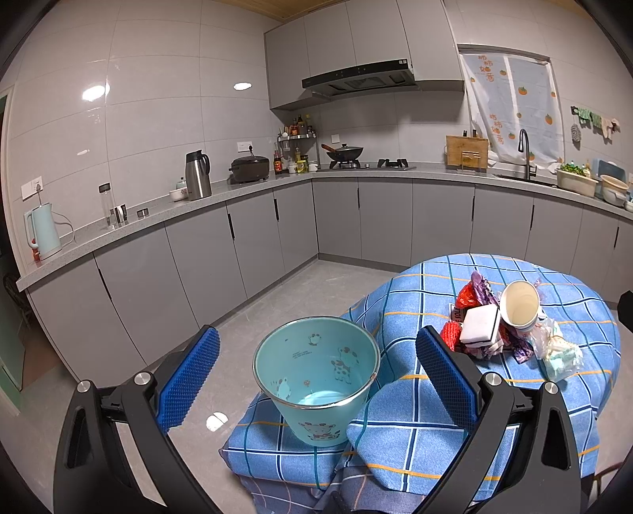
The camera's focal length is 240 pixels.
* **distance camera to the surface at (323,462):** 0.37 m
* **straight-line distance the surface at (358,66) to the surface at (197,244):** 1.65 m
* **the surface at (227,197) distance from lens:** 1.26 m
* **deeper object, the surface at (358,66) vs the surface at (134,261):** the surface at (358,66)
* **further back: the surface at (462,142) or the surface at (197,244):** the surface at (462,142)
* **the surface at (441,242) range from camera:** 1.52 m
